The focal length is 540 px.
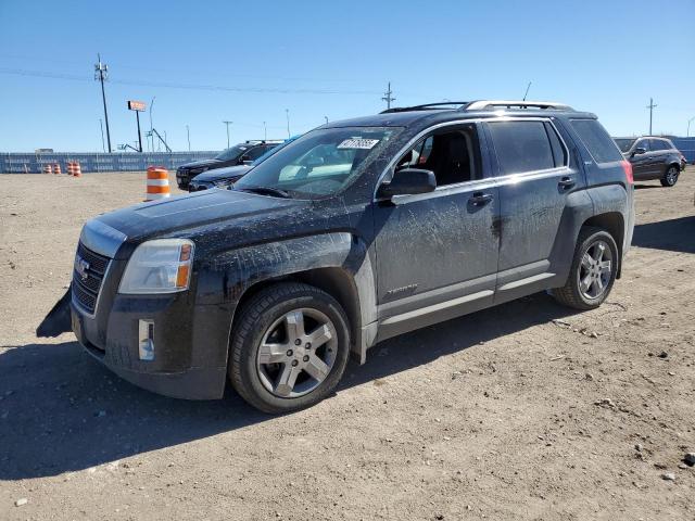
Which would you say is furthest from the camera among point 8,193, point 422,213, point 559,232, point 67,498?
point 8,193

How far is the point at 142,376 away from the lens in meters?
3.09

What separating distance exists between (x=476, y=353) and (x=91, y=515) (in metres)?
2.89

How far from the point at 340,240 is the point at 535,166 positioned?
2.12m

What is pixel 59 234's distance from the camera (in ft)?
30.5

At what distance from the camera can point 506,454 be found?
9.62 ft

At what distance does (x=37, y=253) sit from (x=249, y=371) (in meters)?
6.06

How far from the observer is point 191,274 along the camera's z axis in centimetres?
300

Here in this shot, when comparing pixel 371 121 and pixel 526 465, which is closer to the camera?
pixel 526 465

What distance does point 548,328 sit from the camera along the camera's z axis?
15.9 feet

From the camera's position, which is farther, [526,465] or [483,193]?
[483,193]

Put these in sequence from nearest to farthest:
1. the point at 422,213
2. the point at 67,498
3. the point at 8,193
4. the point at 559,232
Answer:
the point at 67,498
the point at 422,213
the point at 559,232
the point at 8,193

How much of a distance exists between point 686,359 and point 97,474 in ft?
13.3

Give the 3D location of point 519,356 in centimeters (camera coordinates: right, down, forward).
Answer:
(135, 75, 425)

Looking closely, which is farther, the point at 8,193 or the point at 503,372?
the point at 8,193

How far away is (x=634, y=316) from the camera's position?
16.6 ft

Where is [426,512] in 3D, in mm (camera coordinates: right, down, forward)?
(359, 1152, 2479)

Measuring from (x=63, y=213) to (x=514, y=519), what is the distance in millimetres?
12268

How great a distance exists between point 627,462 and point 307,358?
6.06 feet

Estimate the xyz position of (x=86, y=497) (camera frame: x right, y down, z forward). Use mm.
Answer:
(-1264, 1148, 2629)

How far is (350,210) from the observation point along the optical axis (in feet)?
11.5

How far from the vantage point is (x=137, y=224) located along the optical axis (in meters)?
3.31

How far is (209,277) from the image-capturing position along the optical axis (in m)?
3.01
